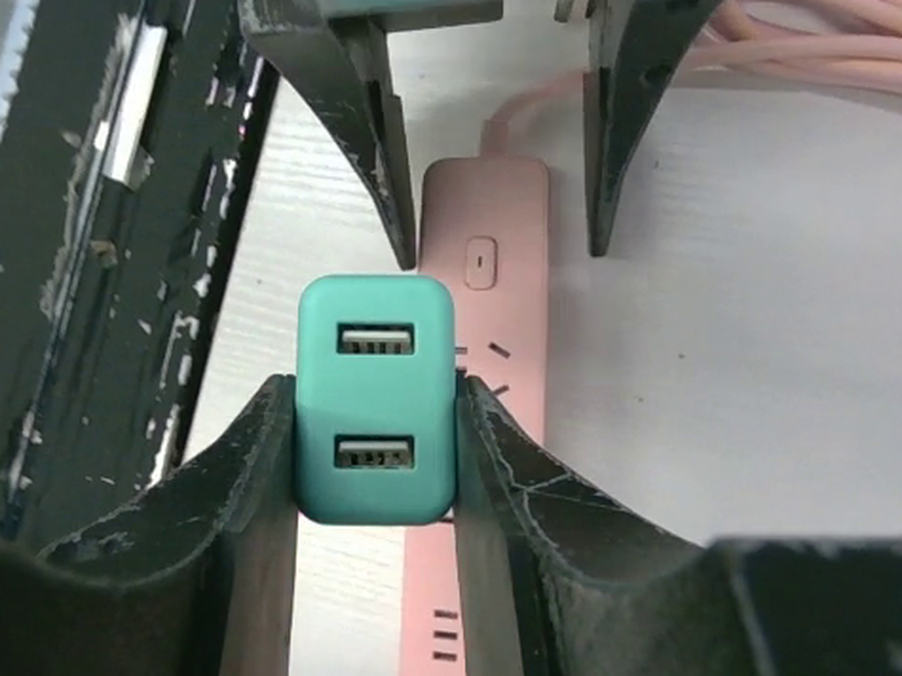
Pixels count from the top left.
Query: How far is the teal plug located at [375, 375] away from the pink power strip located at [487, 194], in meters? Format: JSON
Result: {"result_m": 0.163}
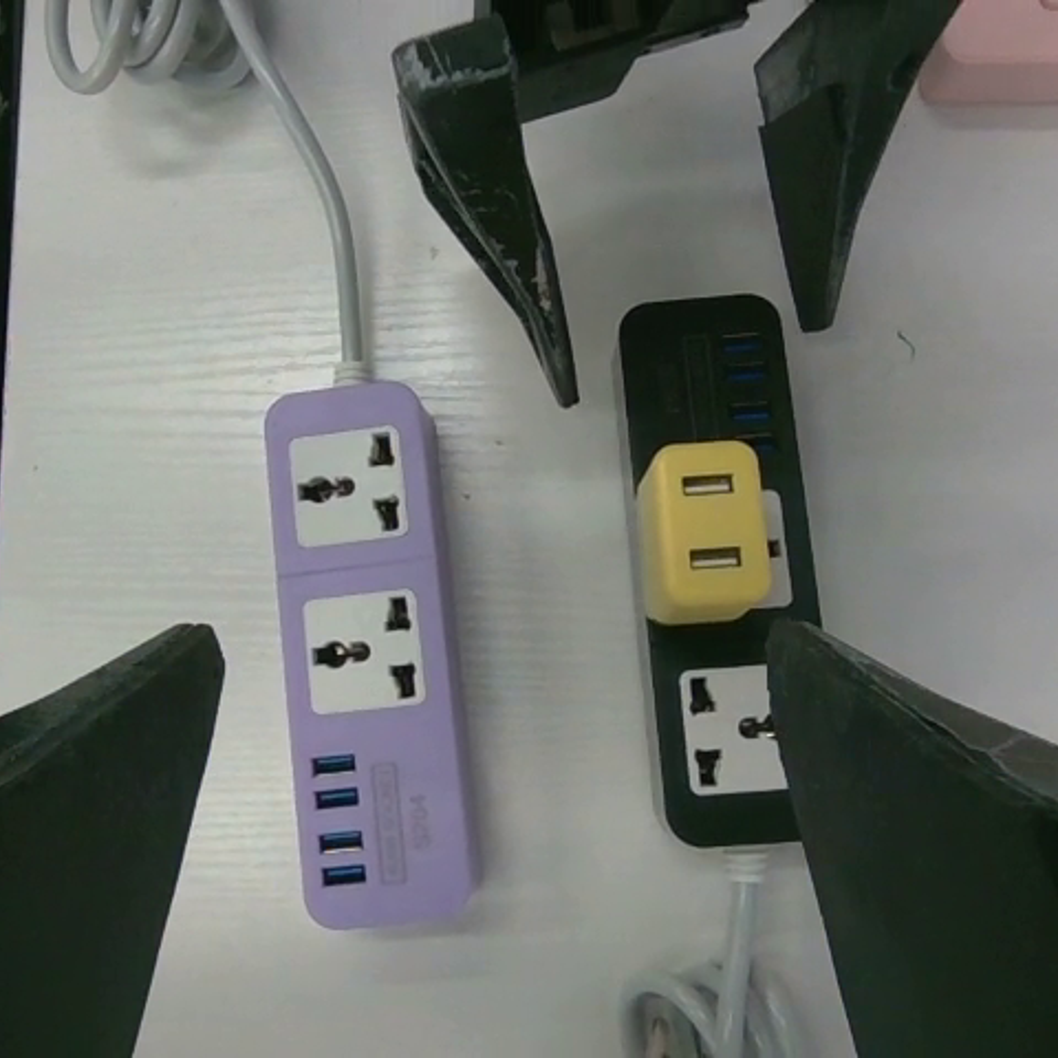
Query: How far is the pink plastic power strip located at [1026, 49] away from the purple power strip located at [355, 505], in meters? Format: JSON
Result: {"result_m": 0.248}
